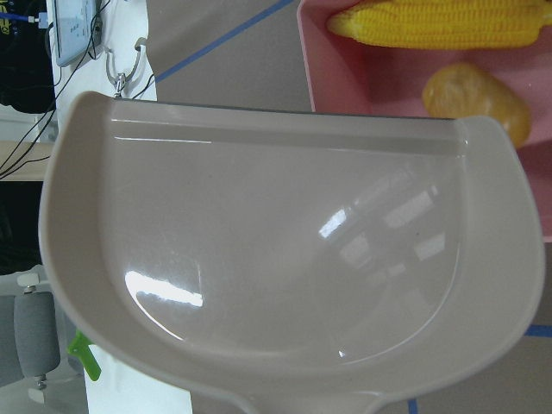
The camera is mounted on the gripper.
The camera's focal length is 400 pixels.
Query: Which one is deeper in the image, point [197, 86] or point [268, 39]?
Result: Point [197, 86] is the more distant one.
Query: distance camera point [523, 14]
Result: Estimated at 12.4 inches.
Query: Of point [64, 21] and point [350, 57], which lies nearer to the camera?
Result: point [350, 57]
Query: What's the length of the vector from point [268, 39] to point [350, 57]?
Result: 6.1 inches
